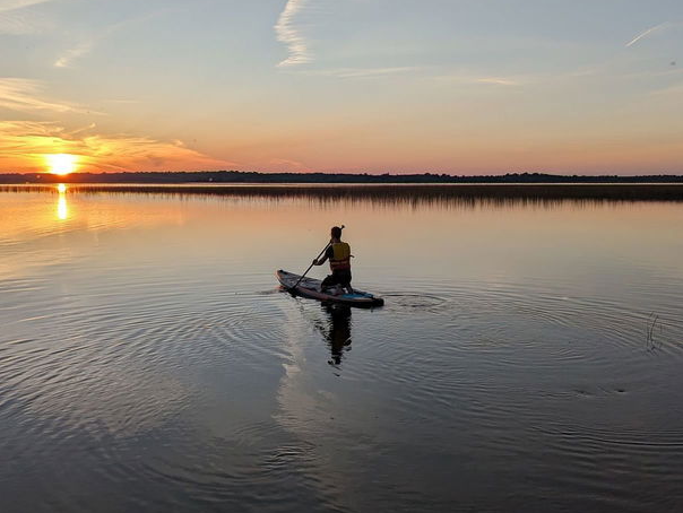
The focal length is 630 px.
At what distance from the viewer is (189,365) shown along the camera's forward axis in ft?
41.0

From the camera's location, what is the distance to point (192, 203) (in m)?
71.5

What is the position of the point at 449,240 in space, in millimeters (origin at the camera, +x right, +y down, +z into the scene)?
(5864, -907, 34637)

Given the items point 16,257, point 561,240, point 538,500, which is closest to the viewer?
point 538,500

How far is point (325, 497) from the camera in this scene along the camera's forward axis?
7.43 metres

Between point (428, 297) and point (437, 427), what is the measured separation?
10289 millimetres

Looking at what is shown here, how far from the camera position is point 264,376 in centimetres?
1193

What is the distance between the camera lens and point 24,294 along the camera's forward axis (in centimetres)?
1965

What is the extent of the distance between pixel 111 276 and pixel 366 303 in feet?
34.1

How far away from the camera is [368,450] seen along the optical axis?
8688 millimetres

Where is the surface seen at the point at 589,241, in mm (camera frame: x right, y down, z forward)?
(13197, -832, 34088)

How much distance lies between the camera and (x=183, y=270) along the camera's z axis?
24570 millimetres

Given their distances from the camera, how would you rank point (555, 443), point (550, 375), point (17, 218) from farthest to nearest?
1. point (17, 218)
2. point (550, 375)
3. point (555, 443)

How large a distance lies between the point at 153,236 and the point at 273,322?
74.7ft

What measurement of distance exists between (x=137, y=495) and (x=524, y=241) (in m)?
29.4

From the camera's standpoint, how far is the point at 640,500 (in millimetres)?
7372

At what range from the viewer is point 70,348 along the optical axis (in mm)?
13561

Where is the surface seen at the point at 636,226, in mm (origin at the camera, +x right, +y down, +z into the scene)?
(19091, -1968, 41579)

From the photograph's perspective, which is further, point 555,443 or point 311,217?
point 311,217

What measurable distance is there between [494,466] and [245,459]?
10.4 feet

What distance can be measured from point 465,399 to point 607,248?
23.7 metres

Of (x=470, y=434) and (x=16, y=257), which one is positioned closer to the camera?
(x=470, y=434)

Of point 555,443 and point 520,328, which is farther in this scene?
point 520,328
